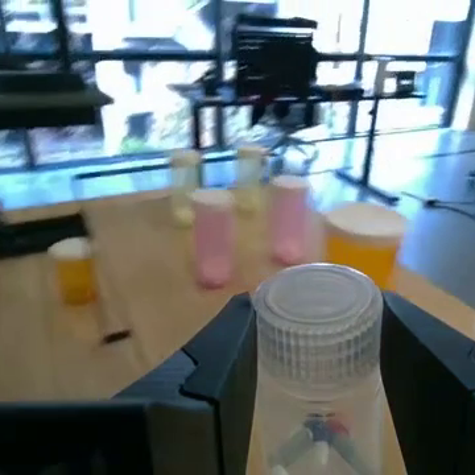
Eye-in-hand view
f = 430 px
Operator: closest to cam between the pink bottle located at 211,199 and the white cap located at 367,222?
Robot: the white cap
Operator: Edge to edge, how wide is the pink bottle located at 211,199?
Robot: roughly 2.5cm
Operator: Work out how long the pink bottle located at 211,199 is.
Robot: roughly 6.4cm
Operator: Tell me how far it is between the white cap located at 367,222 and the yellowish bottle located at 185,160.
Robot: roughly 17.6cm
